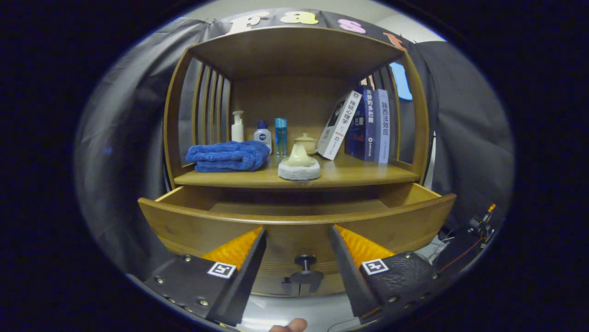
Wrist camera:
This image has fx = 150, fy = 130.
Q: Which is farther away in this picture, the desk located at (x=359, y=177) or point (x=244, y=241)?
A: desk located at (x=359, y=177)
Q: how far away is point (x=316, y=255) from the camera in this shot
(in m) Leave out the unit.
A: 0.152
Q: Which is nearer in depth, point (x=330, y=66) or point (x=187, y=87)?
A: point (x=330, y=66)
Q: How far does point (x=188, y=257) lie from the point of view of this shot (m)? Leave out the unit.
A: 0.062
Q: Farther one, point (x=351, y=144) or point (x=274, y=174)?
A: point (x=351, y=144)
